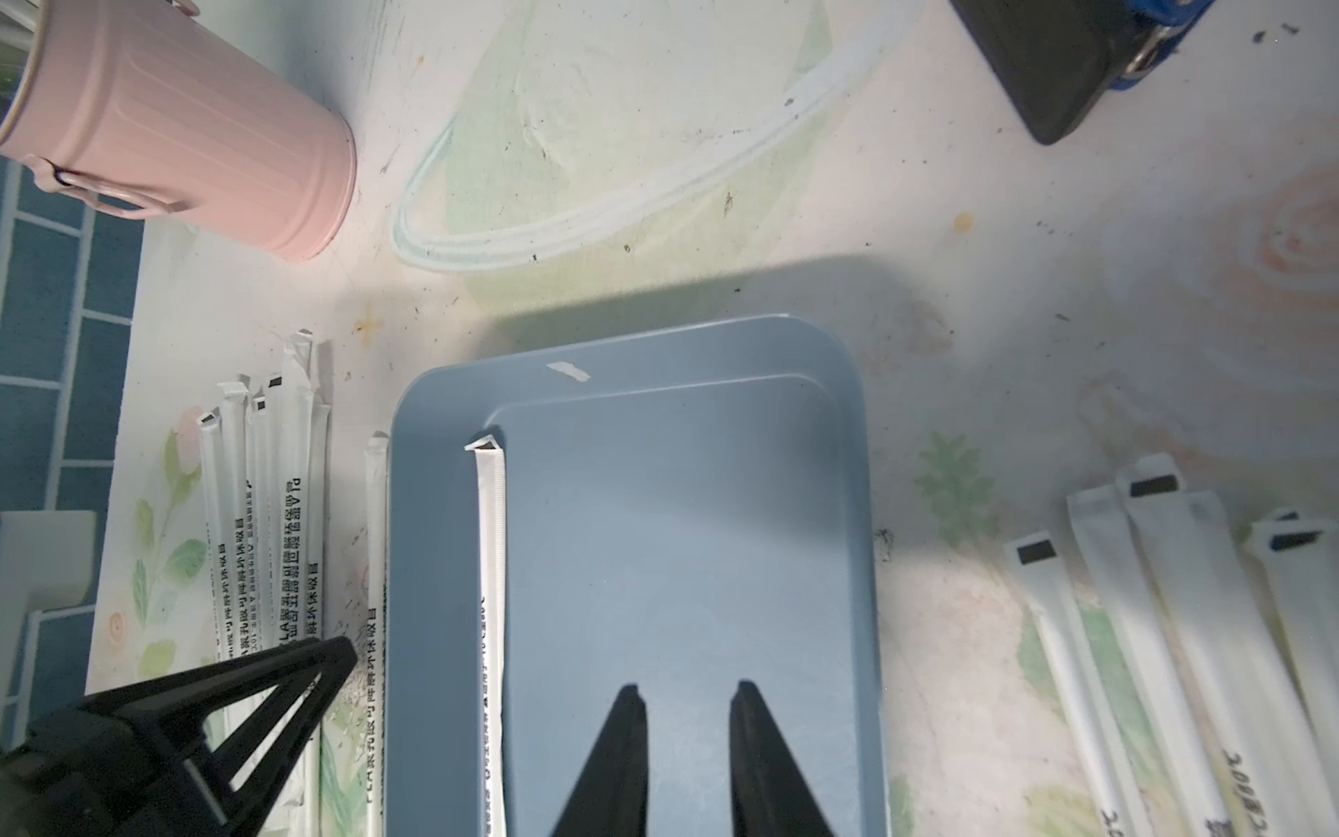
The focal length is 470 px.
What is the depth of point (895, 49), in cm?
17.2
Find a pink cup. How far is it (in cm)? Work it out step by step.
Pixel: (146, 117)
Edges: (155, 216), (218, 38)
Apparent span = √((218 − 155)² + (216 − 38)²) = 189 px
Actual span ≈ 8.7 cm
Depth = focal length × actual span / apparent span = 470 × 8.7 / 189 = 21.6 cm
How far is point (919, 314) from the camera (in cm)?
16.3
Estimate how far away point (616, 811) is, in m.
0.064
